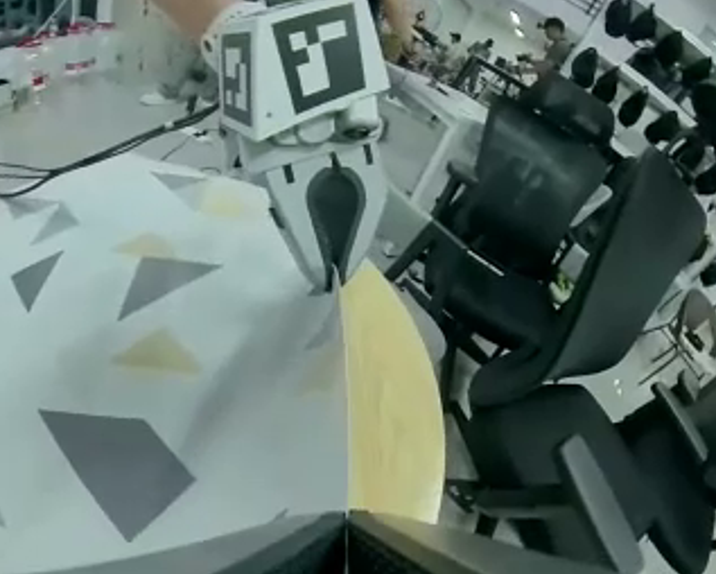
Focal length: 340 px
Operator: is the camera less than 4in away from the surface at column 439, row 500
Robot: no
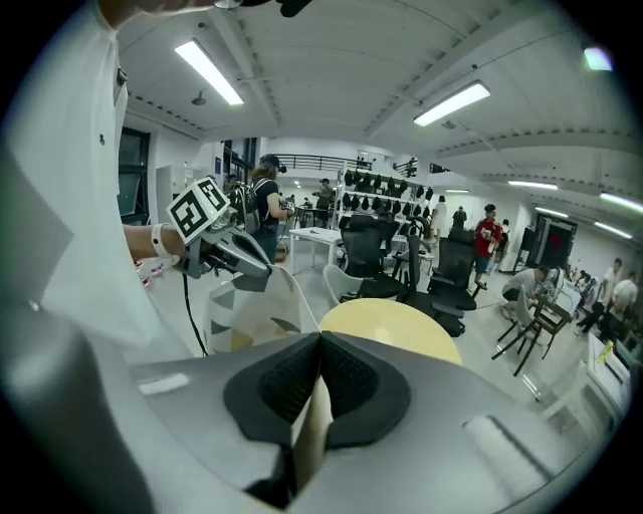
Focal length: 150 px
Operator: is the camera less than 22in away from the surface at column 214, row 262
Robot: yes
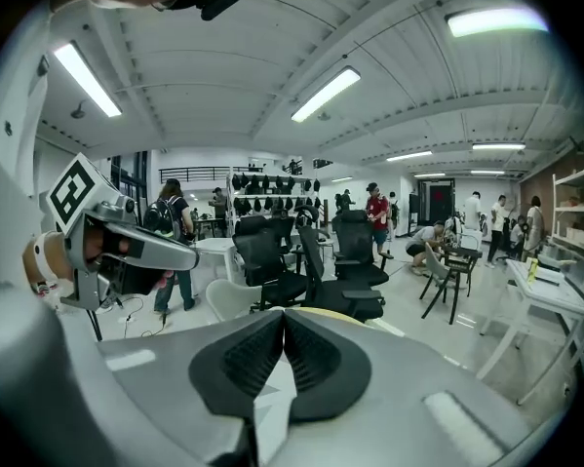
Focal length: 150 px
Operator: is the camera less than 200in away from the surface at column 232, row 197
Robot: yes
